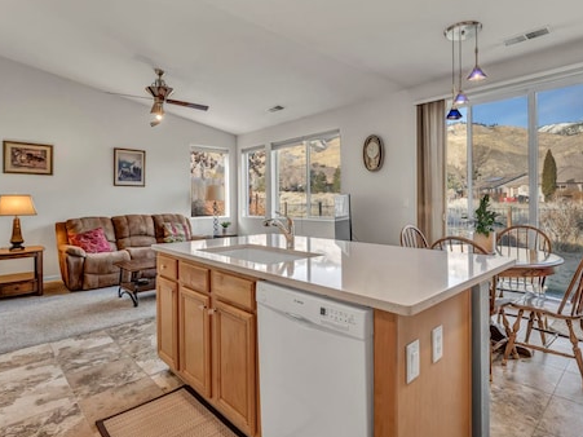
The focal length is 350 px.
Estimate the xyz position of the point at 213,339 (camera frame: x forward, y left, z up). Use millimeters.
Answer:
(1962, 410, -647)

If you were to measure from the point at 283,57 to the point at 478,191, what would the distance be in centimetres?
274

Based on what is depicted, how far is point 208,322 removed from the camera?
6.51 ft

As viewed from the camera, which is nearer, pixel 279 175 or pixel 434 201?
pixel 434 201

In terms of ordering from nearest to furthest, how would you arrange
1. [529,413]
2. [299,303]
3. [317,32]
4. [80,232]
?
[299,303], [529,413], [317,32], [80,232]

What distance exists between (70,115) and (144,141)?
113 centimetres

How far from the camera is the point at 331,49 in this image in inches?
144

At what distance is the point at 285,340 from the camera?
1433 mm

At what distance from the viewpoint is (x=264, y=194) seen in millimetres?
7028

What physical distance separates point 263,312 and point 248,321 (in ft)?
0.47

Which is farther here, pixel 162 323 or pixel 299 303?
pixel 162 323

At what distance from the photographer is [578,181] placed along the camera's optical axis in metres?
3.17

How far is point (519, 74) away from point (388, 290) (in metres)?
3.44

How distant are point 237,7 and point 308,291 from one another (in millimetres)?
2841

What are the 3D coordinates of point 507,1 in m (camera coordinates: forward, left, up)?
(2.46, -1.62, 1.63)

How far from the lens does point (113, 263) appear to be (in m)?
5.16

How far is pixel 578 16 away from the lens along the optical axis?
258cm

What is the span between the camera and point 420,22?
2.88 m

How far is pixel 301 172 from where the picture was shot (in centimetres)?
619

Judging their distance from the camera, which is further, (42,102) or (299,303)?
(42,102)

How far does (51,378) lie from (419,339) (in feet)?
8.71

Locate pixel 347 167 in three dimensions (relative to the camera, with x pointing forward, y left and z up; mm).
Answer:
(5216, -850, 774)

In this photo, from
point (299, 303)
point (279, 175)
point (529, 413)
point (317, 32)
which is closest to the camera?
point (299, 303)
